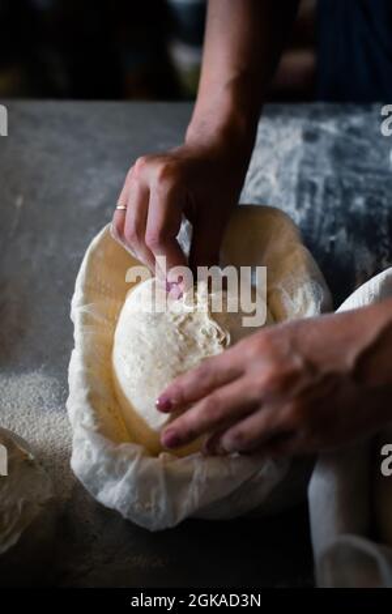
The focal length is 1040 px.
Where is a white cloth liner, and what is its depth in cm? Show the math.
Position in the image: (101, 412)
Endpoints: (124, 516), (245, 205)
Size in pixels = √((245 − 124)² + (516 − 205)²) = 334 px
Physical size ≈ 27.0 cm
Depth = focal length × physical size ÷ size in pixels = 1040 × 27.0 ÷ 334 = 84.1 cm
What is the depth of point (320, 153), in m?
1.230
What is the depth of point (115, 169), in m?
1.234
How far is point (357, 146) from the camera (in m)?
1.233
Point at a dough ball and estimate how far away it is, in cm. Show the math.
Position in the image: (166, 350)
Endpoints: (126, 423), (204, 282)
Size in pixels = √((204 − 126)² + (423 − 282)²) = 161 px
Physical size ≈ 13.7 cm
Depth = focal length × physical size ÷ size in pixels = 1040 × 13.7 ÷ 161 = 88.5 cm
